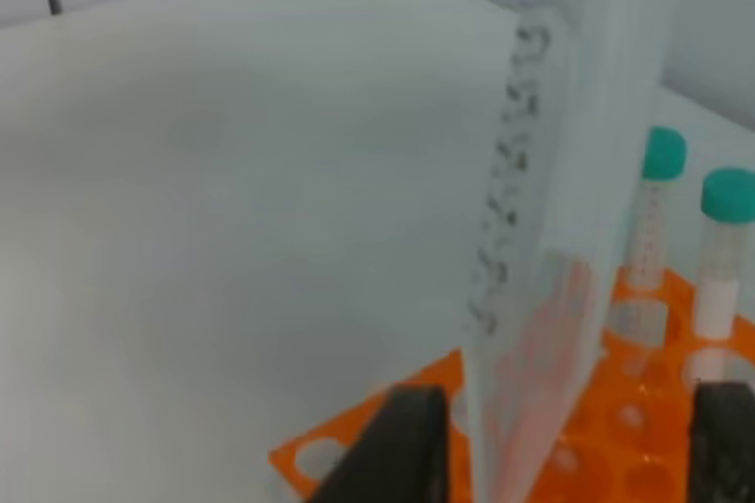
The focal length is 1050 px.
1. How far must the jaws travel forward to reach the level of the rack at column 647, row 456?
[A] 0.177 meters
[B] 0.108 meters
A
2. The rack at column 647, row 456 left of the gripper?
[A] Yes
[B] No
B
